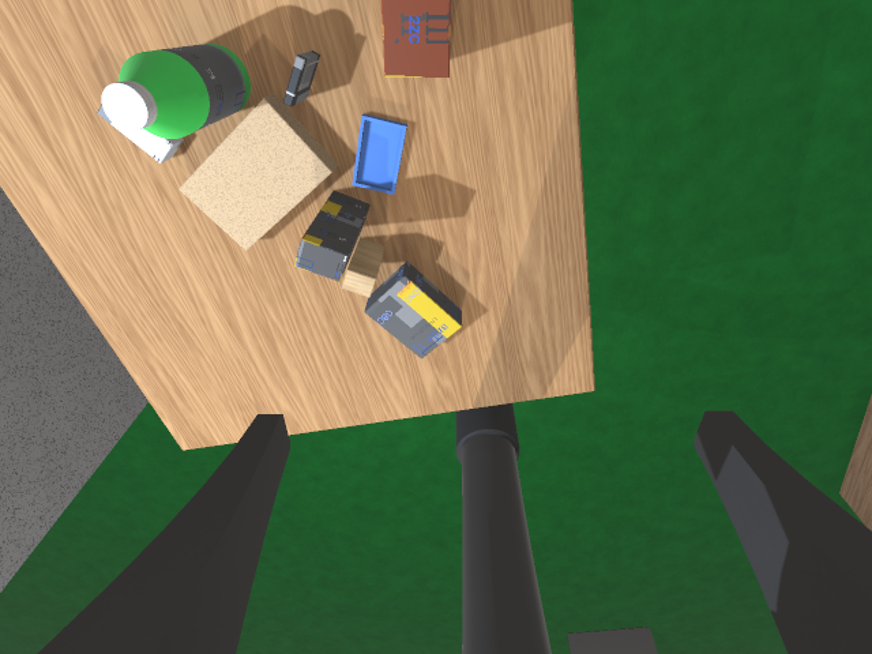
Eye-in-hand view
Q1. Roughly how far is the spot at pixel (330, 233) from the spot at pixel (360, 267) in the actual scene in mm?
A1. 63

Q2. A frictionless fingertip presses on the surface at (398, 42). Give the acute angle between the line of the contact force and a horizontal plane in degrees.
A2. 90

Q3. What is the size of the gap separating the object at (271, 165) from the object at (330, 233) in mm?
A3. 15

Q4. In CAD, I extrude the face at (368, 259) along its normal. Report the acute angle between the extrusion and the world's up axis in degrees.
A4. 90

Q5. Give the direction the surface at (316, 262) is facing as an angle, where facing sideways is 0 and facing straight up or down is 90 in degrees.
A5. 90

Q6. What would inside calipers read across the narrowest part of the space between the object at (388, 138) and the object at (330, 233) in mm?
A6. 16

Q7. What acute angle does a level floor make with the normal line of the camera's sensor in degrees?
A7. 57

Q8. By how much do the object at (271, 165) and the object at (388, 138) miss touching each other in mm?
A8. 18

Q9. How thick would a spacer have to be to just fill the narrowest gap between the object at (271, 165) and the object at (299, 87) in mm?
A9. 18

